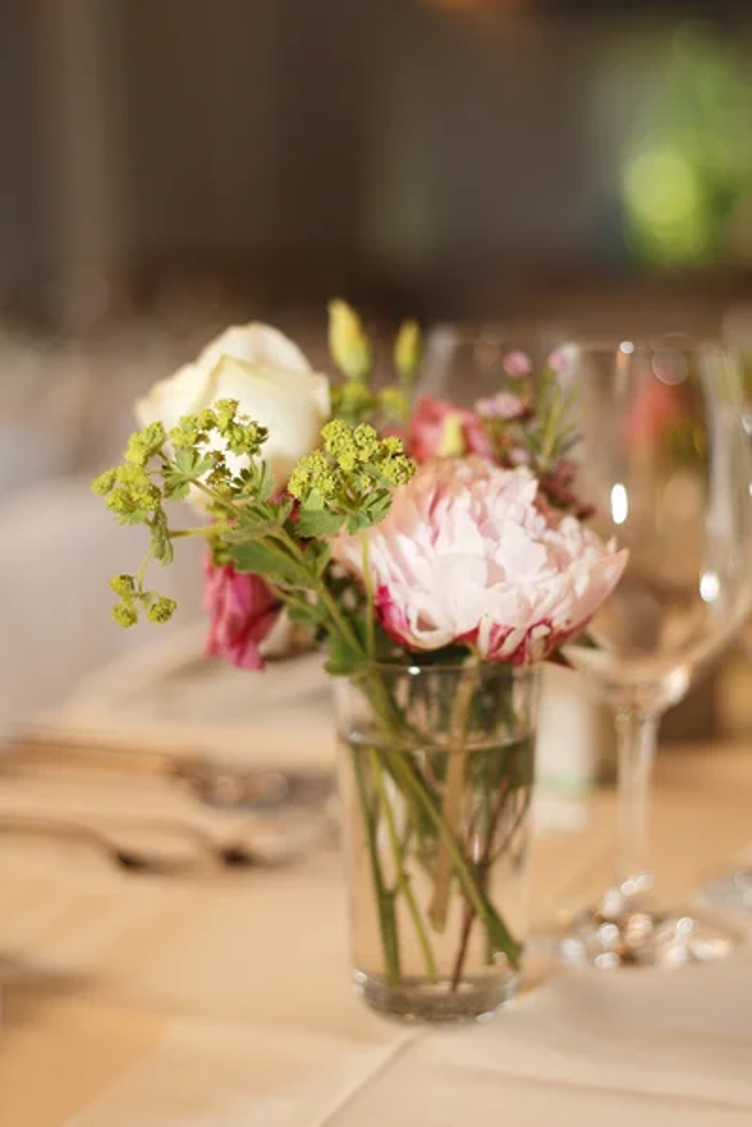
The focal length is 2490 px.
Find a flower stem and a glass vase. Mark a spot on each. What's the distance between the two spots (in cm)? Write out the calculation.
Flower stem: pixel (454, 795), depth ~ 80.2 cm
Glass vase: pixel (438, 833), depth ~ 80.2 cm
Offset across the image ~ 1.3 cm
Depth offset = 80.2 - 80.2 = 0.0 cm
Distance = sqrt(offset across the image**2 + depth offset**2) = sqrt(1.3**2 + 0.0**2) = 1.3 cm
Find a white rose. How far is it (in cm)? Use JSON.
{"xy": [254, 389], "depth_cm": 77.9}
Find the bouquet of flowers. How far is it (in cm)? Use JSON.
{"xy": [388, 607], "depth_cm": 76.5}
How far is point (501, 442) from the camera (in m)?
0.844
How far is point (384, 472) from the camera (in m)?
0.716
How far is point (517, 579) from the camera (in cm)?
75.1
